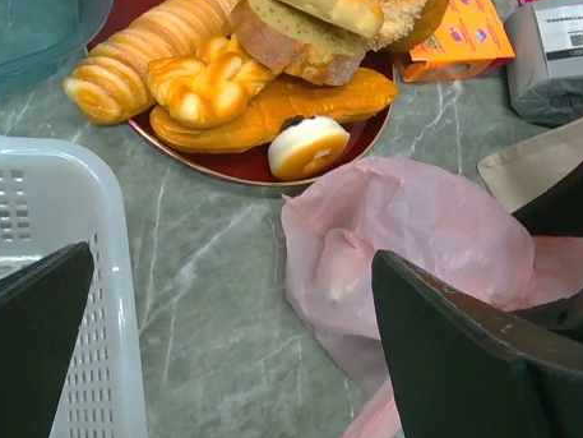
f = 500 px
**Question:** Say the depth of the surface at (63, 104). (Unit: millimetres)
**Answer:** 375 mm.

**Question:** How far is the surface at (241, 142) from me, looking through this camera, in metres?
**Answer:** I'd estimate 0.391 m.

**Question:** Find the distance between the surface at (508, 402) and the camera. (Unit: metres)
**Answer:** 0.074 m, roughly.

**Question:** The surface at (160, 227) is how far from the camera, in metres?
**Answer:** The depth is 0.380 m.

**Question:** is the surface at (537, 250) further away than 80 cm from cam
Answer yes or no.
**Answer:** No.

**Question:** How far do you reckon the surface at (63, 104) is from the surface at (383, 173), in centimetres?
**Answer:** 25.1 cm

